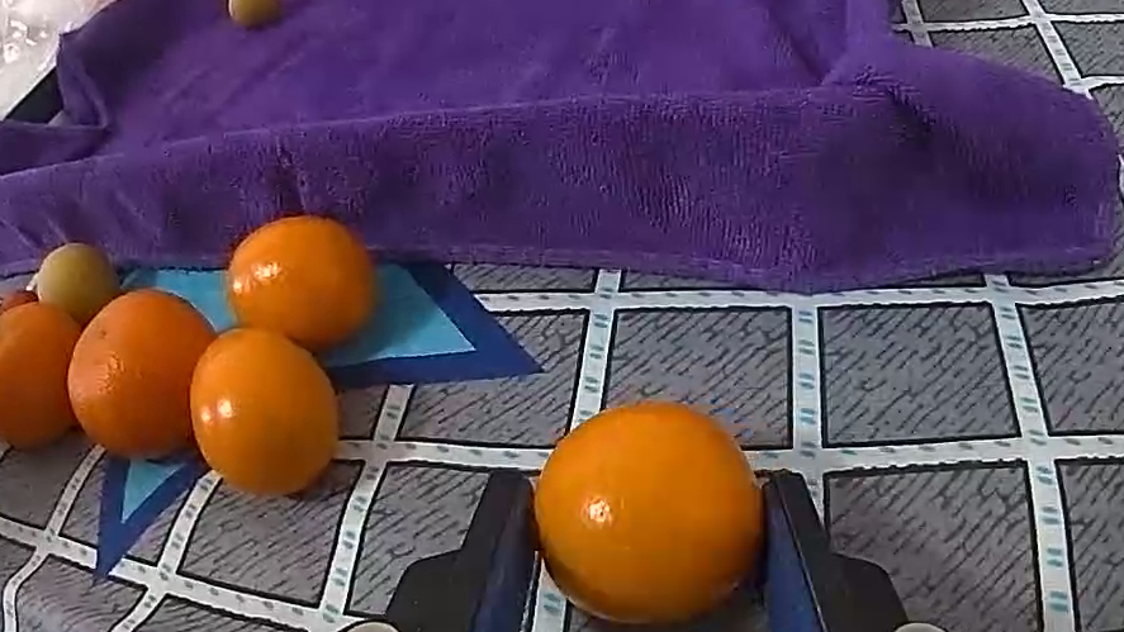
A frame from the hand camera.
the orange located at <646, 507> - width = 31 millimeters
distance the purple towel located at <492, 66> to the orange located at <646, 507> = 176 millimeters
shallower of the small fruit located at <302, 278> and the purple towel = The small fruit
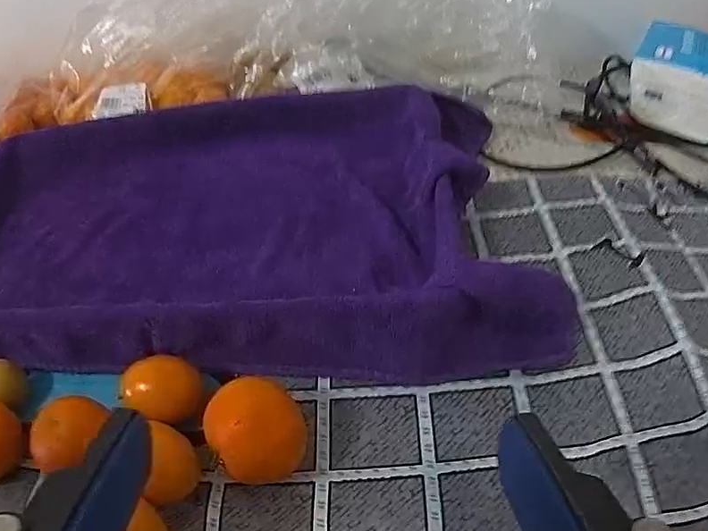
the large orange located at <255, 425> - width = 35 millimeters
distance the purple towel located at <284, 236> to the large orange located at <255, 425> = 138 millimeters
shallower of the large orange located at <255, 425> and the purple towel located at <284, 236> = The large orange
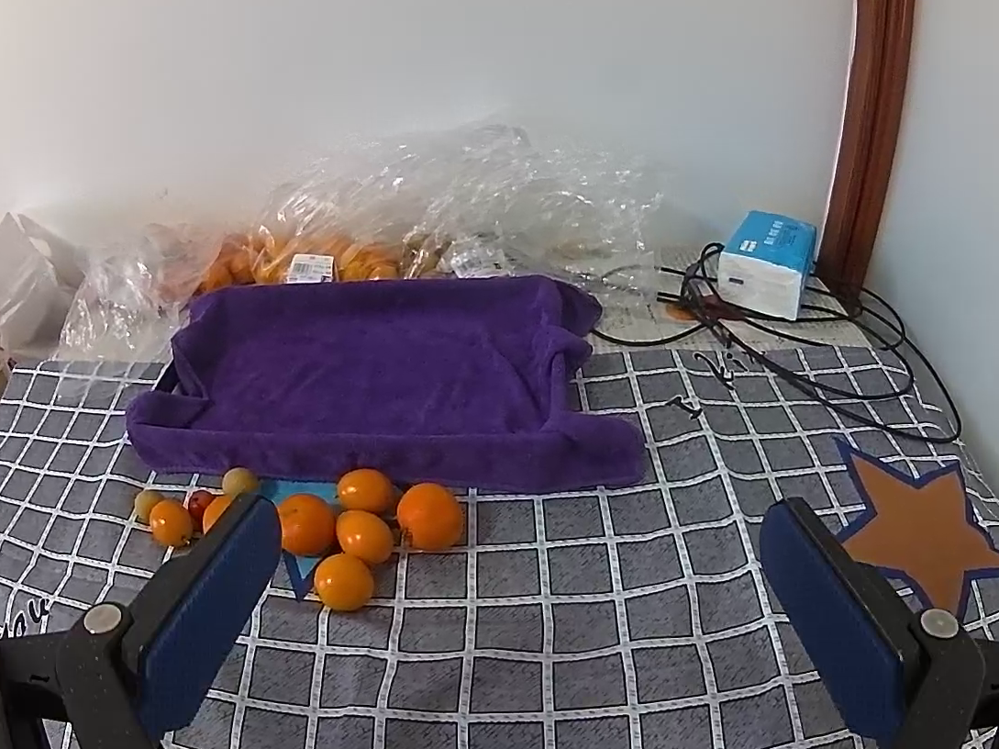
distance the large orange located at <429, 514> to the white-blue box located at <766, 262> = 397 millimeters
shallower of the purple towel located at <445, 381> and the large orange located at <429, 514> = The large orange
